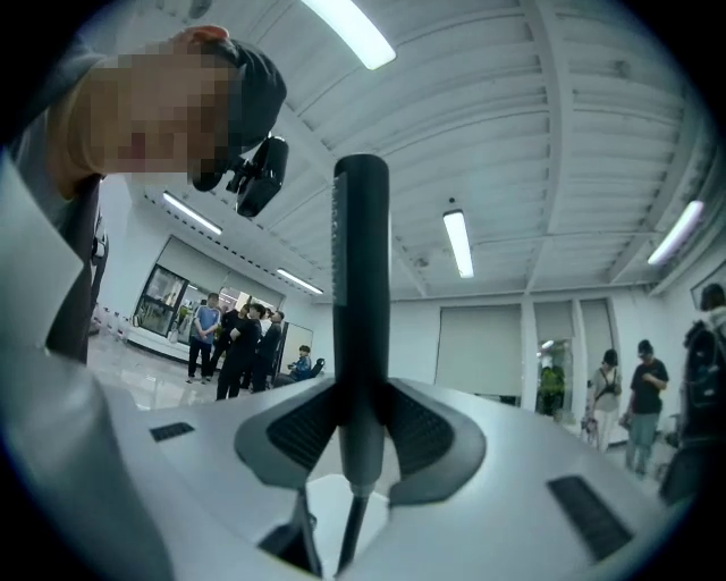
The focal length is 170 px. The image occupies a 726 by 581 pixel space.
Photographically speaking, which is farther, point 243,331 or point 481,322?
point 481,322

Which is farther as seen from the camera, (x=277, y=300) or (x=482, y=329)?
(x=277, y=300)

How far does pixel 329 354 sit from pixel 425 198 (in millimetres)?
3990

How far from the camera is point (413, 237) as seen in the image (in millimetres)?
2174

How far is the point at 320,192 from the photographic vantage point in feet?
5.672

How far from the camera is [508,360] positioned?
89.58 inches

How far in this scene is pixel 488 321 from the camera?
2.715m

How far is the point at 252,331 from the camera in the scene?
2.051 metres

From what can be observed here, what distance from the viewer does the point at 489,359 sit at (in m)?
2.466

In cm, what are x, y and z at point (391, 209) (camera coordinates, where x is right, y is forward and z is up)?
(30.0, 182.4, 94.2)

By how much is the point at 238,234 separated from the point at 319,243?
1.723 meters

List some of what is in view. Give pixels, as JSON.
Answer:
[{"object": "handle", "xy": [361, 283]}]

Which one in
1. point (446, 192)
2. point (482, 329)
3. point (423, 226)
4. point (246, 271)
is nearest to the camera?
point (446, 192)

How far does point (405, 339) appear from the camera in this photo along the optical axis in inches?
137.13

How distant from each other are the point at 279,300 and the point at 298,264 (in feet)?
6.038

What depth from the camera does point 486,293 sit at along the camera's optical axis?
267.4cm

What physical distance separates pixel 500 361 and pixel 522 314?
901 mm

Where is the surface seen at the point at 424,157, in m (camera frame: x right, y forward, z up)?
(0.505, 1.197, 1.152)
